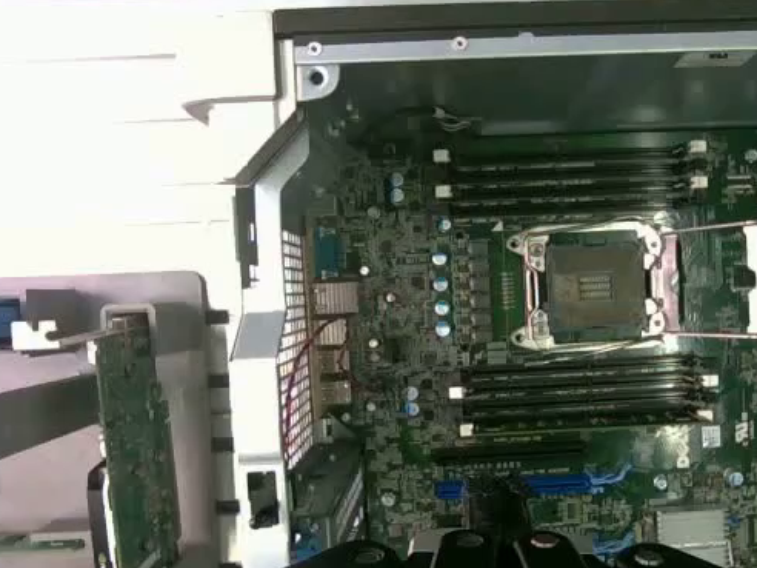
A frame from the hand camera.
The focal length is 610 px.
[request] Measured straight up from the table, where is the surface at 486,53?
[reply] 166 mm
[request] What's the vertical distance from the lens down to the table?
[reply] 376 mm
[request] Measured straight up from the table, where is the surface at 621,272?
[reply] 19 mm
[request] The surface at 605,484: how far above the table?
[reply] 20 mm
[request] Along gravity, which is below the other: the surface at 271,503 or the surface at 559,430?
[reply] the surface at 559,430
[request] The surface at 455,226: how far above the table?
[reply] 17 mm
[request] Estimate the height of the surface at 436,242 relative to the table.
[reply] 17 mm
